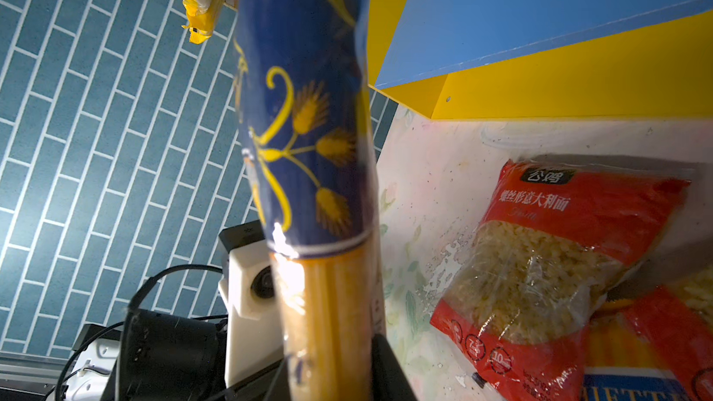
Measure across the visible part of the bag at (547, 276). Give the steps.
Physical span ≈ 20.9 cm
Endpoints: (494, 387), (601, 166)
Span in the image = √((601 - 494)² + (387 - 166)²) = 246 px
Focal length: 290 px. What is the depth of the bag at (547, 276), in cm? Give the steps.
Depth = focal length · physical span / span in the image = 290 · 20.9 / 246 = 24.6 cm
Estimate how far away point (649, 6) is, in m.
0.173
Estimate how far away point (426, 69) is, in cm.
37.7
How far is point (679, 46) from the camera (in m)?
0.260
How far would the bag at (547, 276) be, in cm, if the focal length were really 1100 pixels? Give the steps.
Depth = focal length · physical span / span in the image = 1100 · 20.9 / 246 = 93.5 cm
